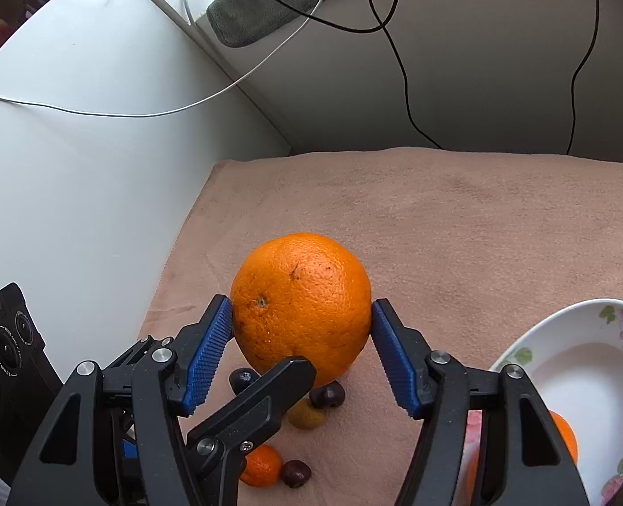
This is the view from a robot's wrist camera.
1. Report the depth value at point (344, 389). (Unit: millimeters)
184 mm, roughly.
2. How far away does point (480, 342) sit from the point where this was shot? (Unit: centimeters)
It's about 15.0 cm away.
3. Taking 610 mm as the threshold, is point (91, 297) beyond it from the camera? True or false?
false
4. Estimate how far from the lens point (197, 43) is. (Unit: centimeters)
I'd estimate 30.7 cm.
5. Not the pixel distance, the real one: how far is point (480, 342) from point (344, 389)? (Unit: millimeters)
Looks like 101 mm.
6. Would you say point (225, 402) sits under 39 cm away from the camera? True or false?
true
